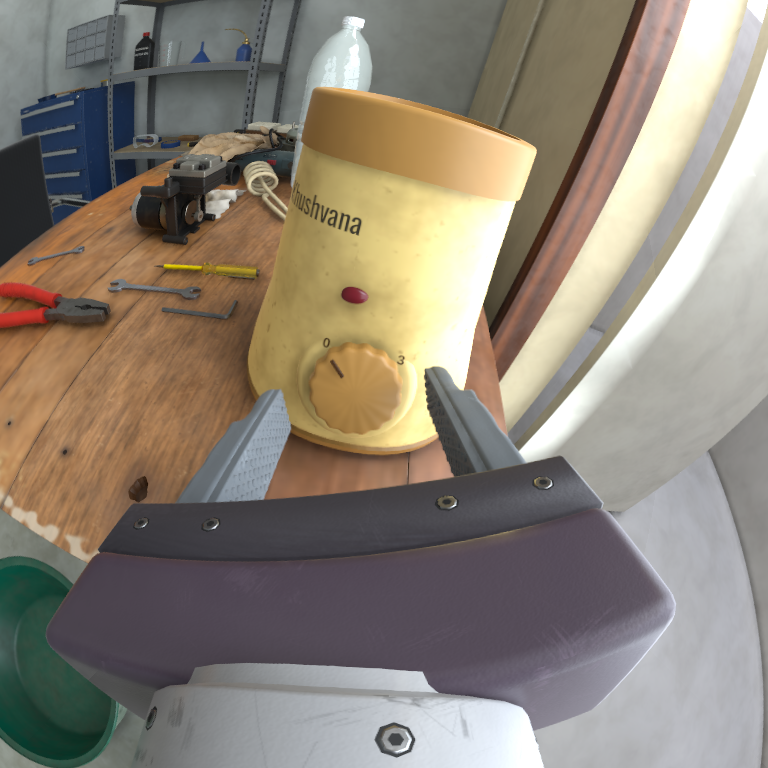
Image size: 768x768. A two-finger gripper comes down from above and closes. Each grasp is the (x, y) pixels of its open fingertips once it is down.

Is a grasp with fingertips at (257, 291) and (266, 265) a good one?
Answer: No

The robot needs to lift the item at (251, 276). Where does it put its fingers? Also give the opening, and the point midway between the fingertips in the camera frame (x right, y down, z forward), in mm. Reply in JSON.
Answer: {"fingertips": [[231, 289], [243, 263]], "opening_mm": 54, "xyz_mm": [-160, -118, 354]}

